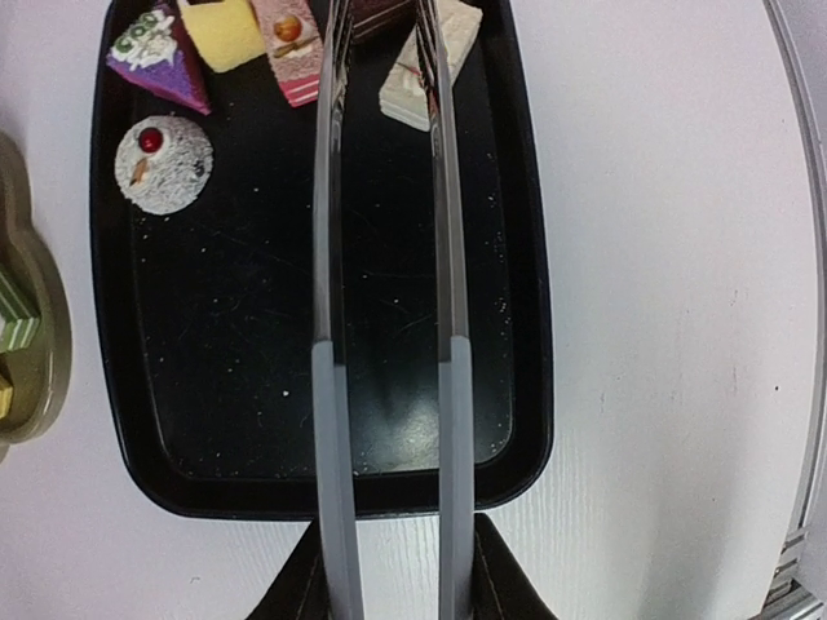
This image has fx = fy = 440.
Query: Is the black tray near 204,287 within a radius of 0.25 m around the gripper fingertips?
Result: Yes.
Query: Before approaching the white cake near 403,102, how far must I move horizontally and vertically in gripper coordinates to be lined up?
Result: 0.002 m right, 0.090 m up.
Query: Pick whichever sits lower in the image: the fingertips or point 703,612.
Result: Point 703,612.
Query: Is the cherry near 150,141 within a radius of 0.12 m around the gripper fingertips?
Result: No.
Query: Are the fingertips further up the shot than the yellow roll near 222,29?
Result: No.
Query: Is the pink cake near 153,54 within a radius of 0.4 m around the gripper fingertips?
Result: Yes.
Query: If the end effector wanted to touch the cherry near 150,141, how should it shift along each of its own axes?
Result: 0.124 m left, 0.081 m up, 0.145 m forward.
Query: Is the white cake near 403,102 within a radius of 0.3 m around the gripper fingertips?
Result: Yes.
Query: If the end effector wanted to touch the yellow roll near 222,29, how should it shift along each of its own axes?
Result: 0.089 m left, 0.136 m up, 0.166 m forward.
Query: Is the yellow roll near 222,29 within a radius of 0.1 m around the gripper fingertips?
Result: No.
